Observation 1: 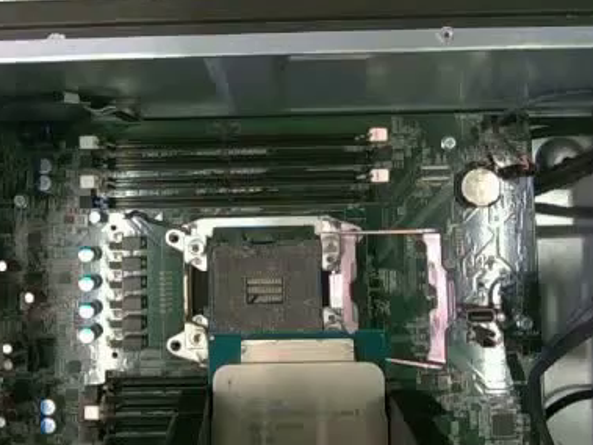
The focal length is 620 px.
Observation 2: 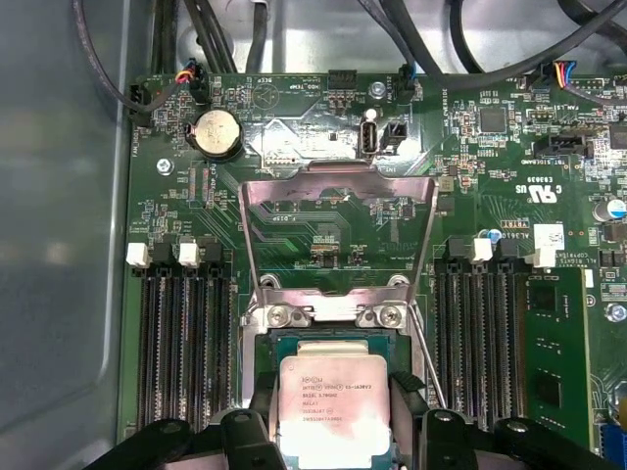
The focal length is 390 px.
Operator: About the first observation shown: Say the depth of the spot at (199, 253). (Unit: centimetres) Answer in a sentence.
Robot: From the lens, the spot at (199, 253) is about 32.4 centimeters away.
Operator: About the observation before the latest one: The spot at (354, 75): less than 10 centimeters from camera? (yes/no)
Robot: no
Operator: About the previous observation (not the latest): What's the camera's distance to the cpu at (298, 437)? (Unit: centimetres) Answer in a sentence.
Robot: The picture puts the cpu at (298, 437) at a depth of 15.8 centimeters.
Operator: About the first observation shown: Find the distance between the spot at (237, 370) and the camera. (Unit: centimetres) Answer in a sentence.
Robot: Along the camera's viewing axis, the spot at (237, 370) is 15.8 centimeters out.
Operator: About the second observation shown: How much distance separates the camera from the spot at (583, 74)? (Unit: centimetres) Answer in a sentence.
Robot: The distance between the camera and the spot at (583, 74) comes out to 17.6 centimeters.
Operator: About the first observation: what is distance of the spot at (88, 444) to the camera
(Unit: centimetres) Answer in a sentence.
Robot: The depth of the spot at (88, 444) is 32.3 centimeters.
